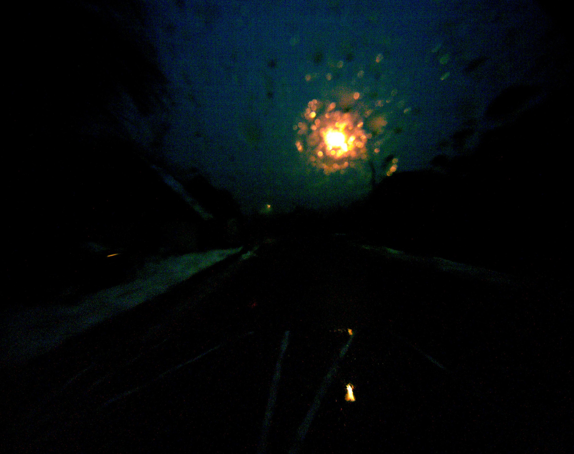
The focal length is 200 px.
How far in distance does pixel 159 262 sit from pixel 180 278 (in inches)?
228

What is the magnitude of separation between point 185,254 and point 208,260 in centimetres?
575

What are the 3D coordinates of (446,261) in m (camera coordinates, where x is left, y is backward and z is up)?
(-6.50, -8.25, -1.30)

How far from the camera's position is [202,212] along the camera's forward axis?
627 inches

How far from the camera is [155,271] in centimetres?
788

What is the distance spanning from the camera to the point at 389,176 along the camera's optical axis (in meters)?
36.6

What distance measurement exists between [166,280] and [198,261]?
12.4 feet

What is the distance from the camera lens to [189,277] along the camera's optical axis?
6.50 m

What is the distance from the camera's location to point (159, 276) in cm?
664

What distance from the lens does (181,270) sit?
7.43 m

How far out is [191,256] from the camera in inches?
506

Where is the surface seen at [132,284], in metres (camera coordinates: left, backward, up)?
(4.24, -5.51, -1.51)

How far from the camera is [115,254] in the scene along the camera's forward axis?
513 centimetres

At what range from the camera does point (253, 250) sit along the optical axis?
15.3 metres

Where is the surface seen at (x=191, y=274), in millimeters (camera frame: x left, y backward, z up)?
(3241, -6770, -1535)
